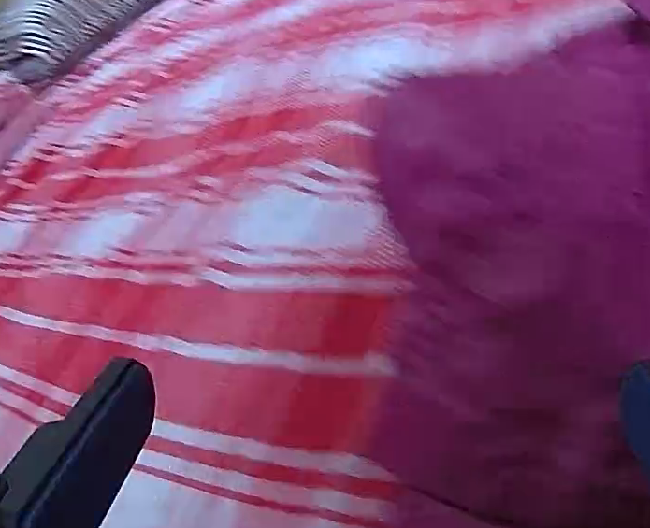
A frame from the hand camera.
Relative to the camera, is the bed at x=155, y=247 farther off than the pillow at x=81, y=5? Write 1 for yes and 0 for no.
0
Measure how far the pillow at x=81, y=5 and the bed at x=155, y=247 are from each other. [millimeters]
It's about 766 mm.
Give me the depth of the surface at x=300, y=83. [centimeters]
38.7 cm from the camera.
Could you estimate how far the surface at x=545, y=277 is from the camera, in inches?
Roughly 5.7 in from the viewpoint.
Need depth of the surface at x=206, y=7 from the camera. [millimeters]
Roughly 729 mm.
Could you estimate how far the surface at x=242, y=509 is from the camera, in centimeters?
Depth: 17.0 cm.
